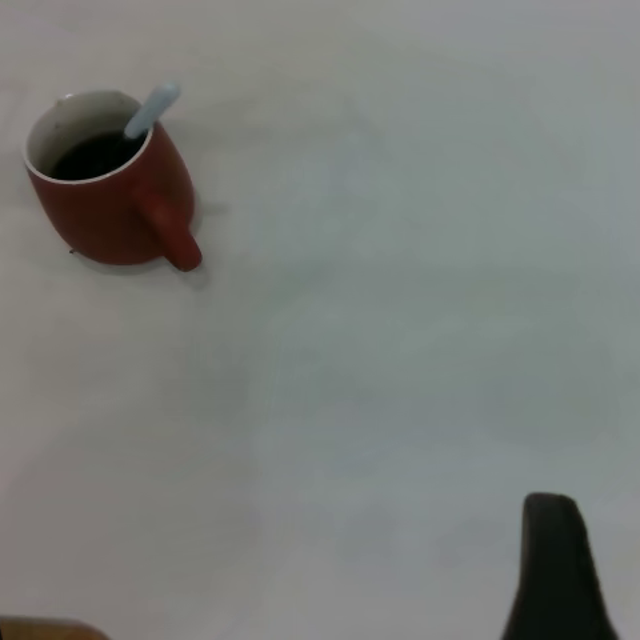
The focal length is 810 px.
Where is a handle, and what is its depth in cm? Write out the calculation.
Location: (167, 220)
Endpoints: (149, 192), (192, 268)
Size in the image = sqrt((192 - 149)**2 + (268 - 192)**2) = 87 px
True size ~ 5.7 cm
Distance from the camera = focal length * true size / size in the image = 810 * 5.7 / 87 = 53.1 cm
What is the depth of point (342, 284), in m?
0.548
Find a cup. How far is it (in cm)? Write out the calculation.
Location: (128, 216)
Endpoints: (50, 222), (179, 157)
Size in the image = sqrt((179 - 50)**2 + (222 - 157)**2) = 144 px
True size ~ 8.6 cm
Distance from the camera = focal length * true size / size in the image = 810 * 8.6 / 144 = 48.4 cm
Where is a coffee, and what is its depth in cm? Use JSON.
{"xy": [104, 152], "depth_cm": 48.7}
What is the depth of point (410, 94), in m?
0.632
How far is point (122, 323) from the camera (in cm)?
53.3
